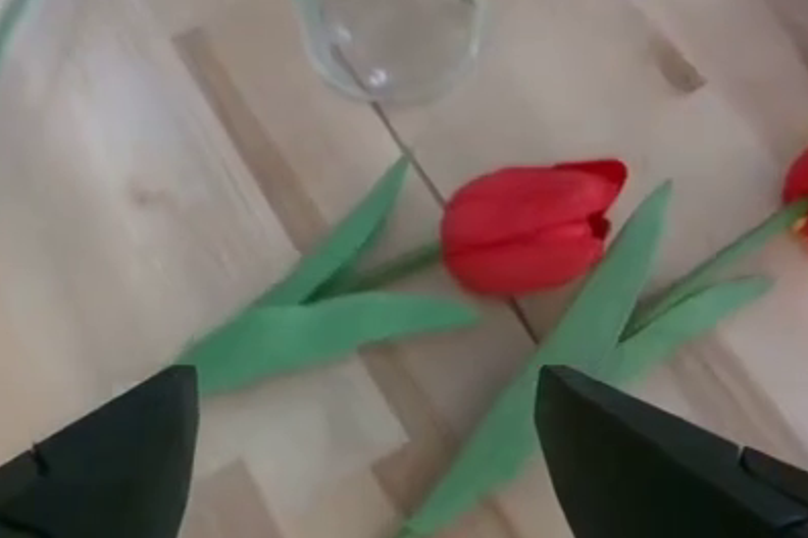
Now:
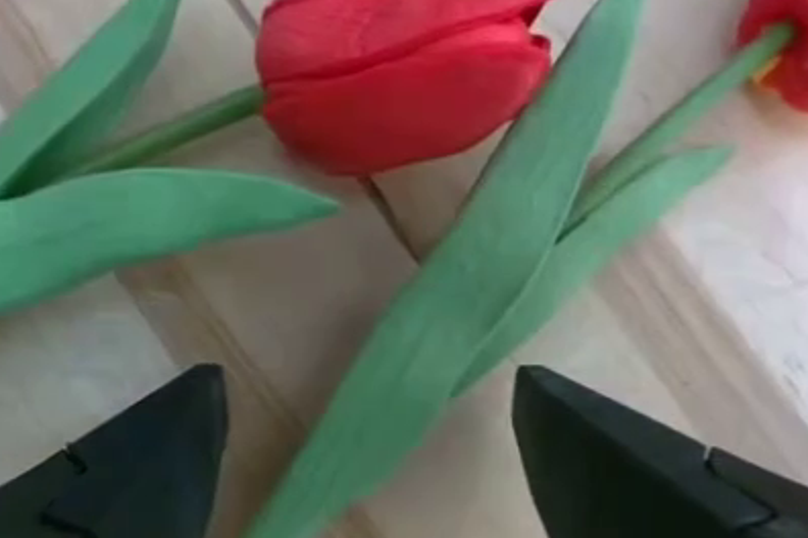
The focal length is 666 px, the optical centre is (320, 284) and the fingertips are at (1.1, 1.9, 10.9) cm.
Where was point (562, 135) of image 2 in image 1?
[617, 279]
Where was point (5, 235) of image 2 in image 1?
[301, 324]
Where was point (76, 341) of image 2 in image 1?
[330, 384]
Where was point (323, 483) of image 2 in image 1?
[468, 476]
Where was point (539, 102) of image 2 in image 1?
[607, 257]
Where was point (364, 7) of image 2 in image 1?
[497, 209]
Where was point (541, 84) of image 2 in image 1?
[606, 251]
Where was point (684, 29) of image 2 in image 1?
[743, 194]
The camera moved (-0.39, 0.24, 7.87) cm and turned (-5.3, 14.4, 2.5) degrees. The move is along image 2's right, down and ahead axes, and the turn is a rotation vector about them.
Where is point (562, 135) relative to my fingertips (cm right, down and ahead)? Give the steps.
Match in image 1: (617, 279)
Lens distortion: small
With the camera's turn undone = (617, 279) rotated by (5.3, -14.4, -2.5) degrees = (432, 211)
Parallax in x = 432 - 562 = -130 px
Pixels from centre = 432 - 320 = 112 px
Depth = (focal length * move right - pixels from centre * move ahead) / parallax = (666 * (-0.39) - 112 * 7.87) / (-130) = (-259.74 - 881.44) / (-130) = -1141.18 / (-130) = 8.8 cm
Right of the camera = (x - centre x) * depth / focal length = (562 - 320) * 8.8 / 666 = 3.2 cm
Down from the camera = (y - centre y) * depth / focal length = (135 - 284) * 8.8 / 666 = -2.0 cm
Offset = (right, down, depth) - fingertips = (3.2, -2.0, 8.8) - (1.1, 1.9, 10.9) = (2.1, -3.9, -2.1) cm
Is that point where the fingertips would close? no
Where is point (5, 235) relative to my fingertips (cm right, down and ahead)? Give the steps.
Match in image 1: (301, 324)
Lens distortion: small
With the camera's turn undone = (301, 324) rotated by (5.3, -14.4, -2.5) degrees = (129, 267)
Parallax in x = 129 - 5 = 124 px
Pixels from centre = 129 - 320 = -191 px
Depth = (focal length * move right - pixels from centre * move ahead) / parallax = (666 * (-0.39) - (-191) * 7.87) / 124 = (-259.74 - (-1503.17)) / 124 = 1243.43 / 124 = 10.0 cm
Right of the camera = (x - centre x) * depth / focal length = (5 - 320) * 10.0 / 666 = -4.7 cm
Down from the camera = (y - centre y) * depth / focal length = (235 - 284) * 10.0 / 666 = -0.7 cm
Offset = (right, down, depth) - fingertips = (-4.7, -0.7, 10.0) - (1.1, 1.9, 10.9) = (-5.8, -2.6, -0.9) cm
Is that point where the fingertips would close? no
